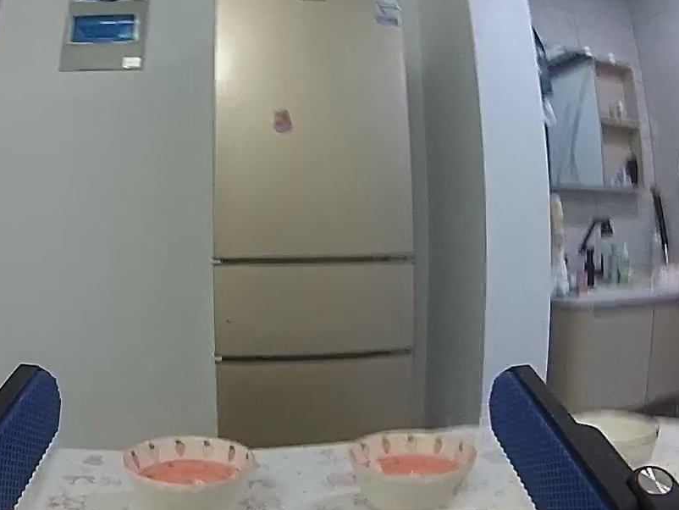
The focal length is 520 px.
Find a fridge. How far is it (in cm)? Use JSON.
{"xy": [311, 83], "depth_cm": 134.1}
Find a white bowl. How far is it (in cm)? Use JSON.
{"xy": [198, 504], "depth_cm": 38.6}
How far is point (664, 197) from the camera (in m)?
1.930
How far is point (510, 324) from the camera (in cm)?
142.0
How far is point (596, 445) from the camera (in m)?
0.072
